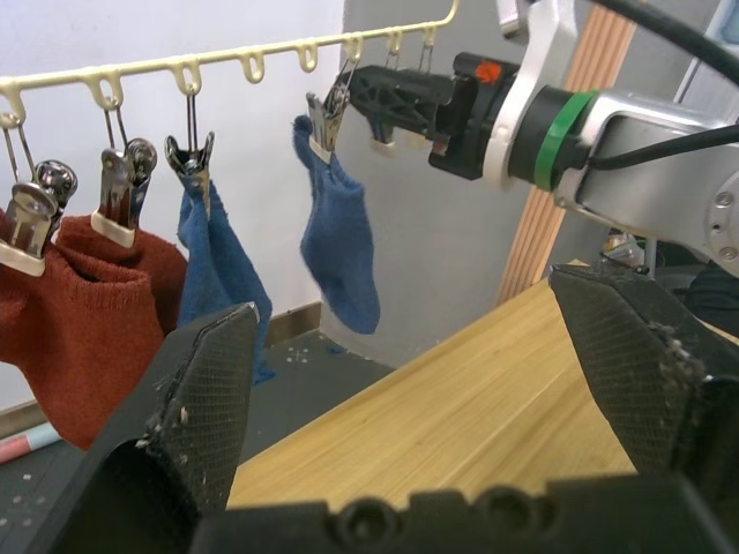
Query: Estimate the camera's range to the spot at (640, 470).
Result: 7.5 cm
Query: Could you estimate how far the spot at (635, 110) is from the camera?
Result: 18.2 cm
Query: Guess how far the spot at (487, 77) is from the lens.
Result: 20.8 cm
Query: How far from the camera would you say the spot at (596, 301) is?
Result: 8.6 cm
